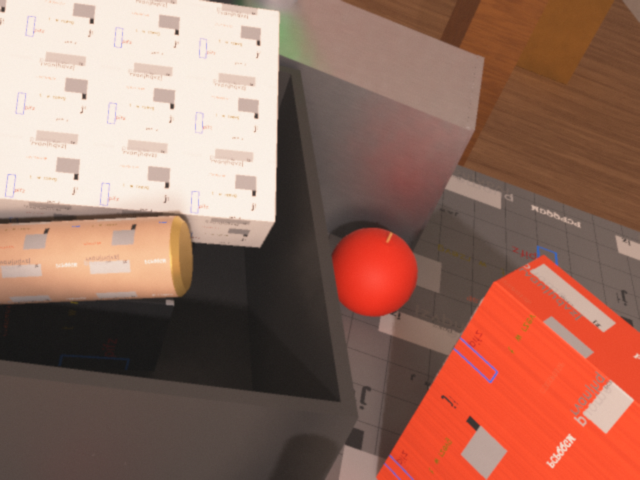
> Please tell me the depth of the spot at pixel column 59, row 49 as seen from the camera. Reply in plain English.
Approximately 25 inches.
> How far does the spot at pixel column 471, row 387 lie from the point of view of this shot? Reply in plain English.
Approximately 23 inches.
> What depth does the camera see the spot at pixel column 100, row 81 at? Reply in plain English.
The depth is 25 inches.
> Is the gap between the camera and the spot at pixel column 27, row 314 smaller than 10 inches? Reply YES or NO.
NO.
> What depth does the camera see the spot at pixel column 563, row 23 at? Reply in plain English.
The camera is 136 inches from the spot at pixel column 563, row 23.
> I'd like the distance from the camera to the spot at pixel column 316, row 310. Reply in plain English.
23 inches.
